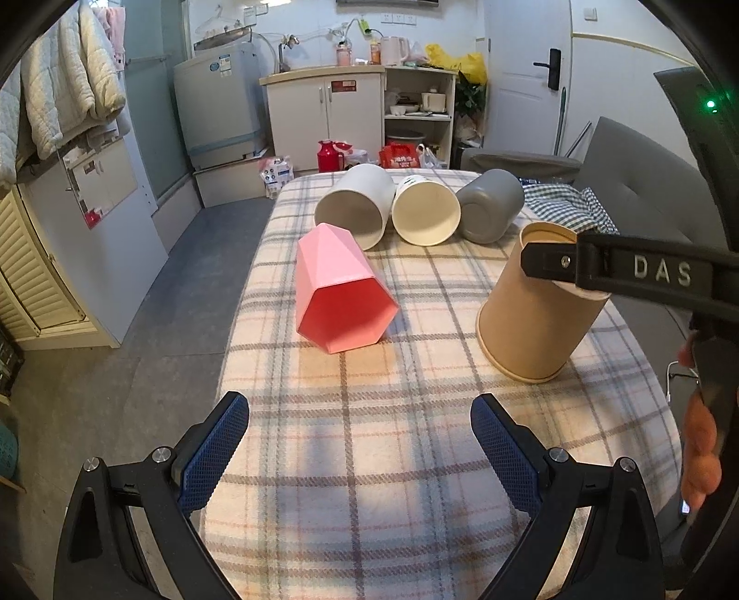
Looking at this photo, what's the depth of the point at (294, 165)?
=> The depth is 1637 millimeters.
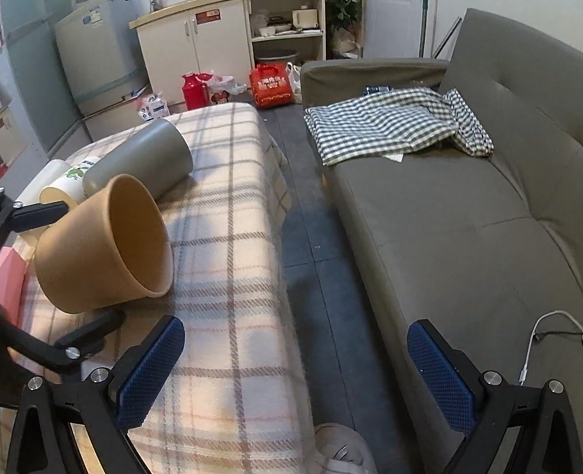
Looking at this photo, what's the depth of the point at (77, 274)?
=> The depth is 126 millimeters.
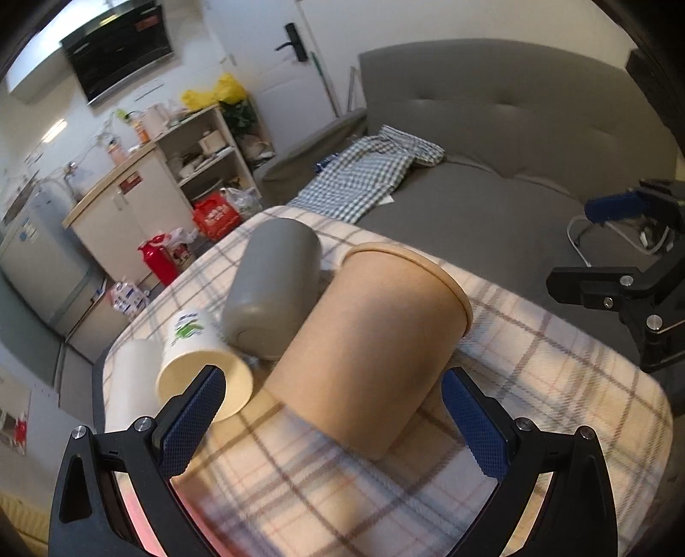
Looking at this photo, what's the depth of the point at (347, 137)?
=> The depth is 914 millimeters.
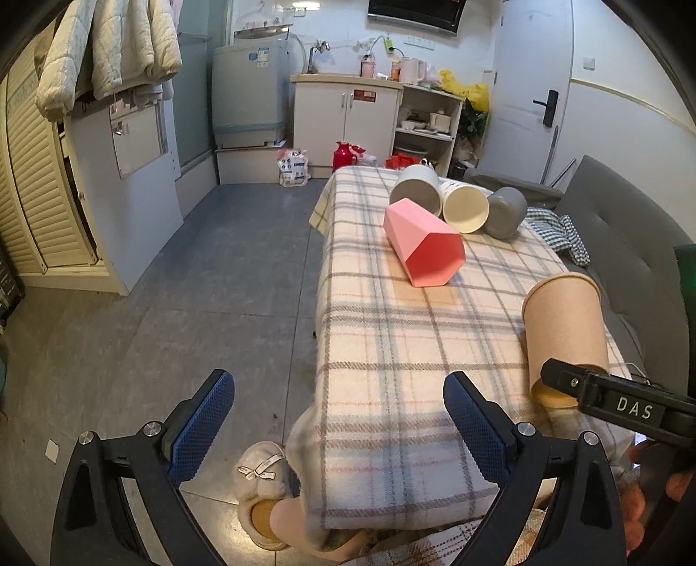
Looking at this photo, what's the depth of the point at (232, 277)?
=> The depth is 1008 millimeters.
